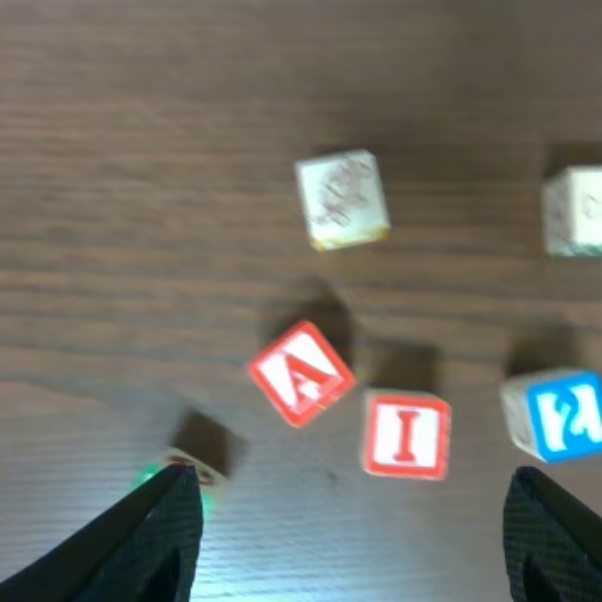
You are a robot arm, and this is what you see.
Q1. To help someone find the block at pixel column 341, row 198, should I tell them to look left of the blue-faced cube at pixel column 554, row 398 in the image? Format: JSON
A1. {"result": "yes"}

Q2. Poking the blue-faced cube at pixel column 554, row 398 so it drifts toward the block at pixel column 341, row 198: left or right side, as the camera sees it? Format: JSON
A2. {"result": "right"}

